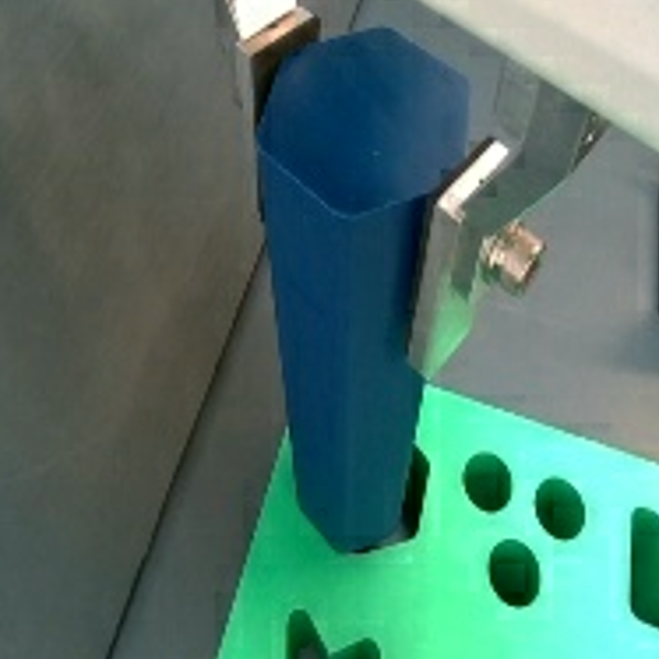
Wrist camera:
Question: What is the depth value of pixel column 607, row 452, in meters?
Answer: Maybe 0.250 m.

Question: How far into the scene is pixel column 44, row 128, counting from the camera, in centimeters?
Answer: 26.9 cm from the camera.

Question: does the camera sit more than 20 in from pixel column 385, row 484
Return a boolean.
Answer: false

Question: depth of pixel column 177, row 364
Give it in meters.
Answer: About 0.305 m.

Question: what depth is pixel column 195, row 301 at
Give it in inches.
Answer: The depth is 12.5 in.

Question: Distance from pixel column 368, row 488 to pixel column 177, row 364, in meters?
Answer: Somewhere around 0.151 m.

